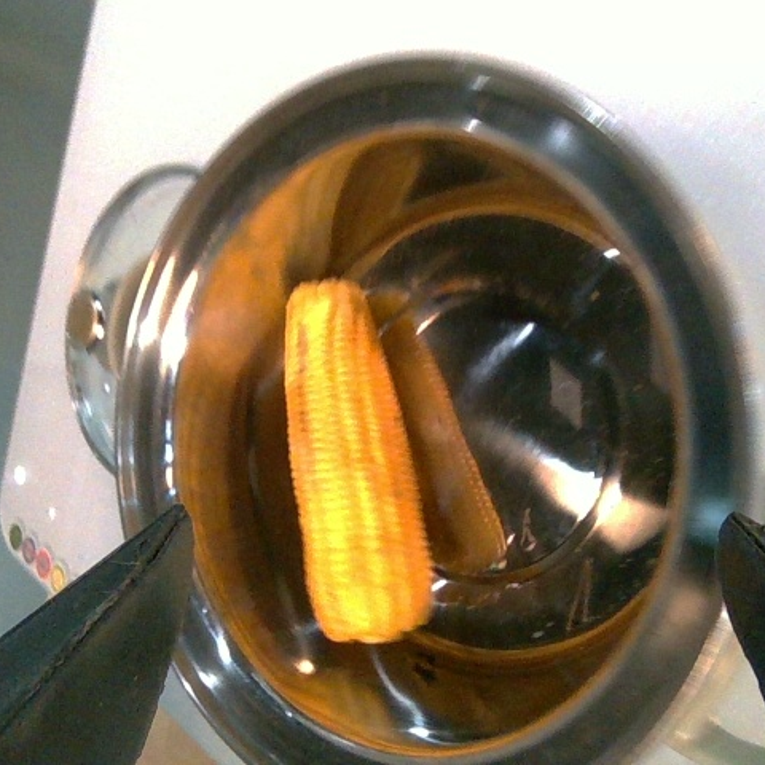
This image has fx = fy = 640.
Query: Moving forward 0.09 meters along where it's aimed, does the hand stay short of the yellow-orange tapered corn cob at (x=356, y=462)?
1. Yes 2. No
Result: 1
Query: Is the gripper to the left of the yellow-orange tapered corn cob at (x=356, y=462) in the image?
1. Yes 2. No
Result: 2
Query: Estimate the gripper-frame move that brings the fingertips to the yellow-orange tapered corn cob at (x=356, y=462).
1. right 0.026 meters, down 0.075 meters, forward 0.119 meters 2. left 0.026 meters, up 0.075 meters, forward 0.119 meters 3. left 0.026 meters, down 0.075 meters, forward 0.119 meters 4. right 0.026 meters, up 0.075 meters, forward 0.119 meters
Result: 3
